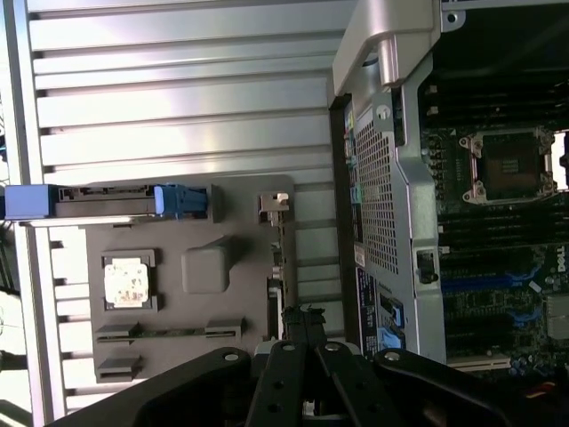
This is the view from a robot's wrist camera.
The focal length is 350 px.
What's the distance from my viewpoint to the gray holder seen at 190,307? 37 centimetres
Which is the more distant of the gpu seen at 276,271 and the open computer case seen at 390,205? The gpu
From the surface at 466,13, how far is the open computer case seen at 390,205? 12 centimetres
The processor chip seen at 124,283 and the surface at 44,210: which one is nearer to the camera? The surface at 44,210
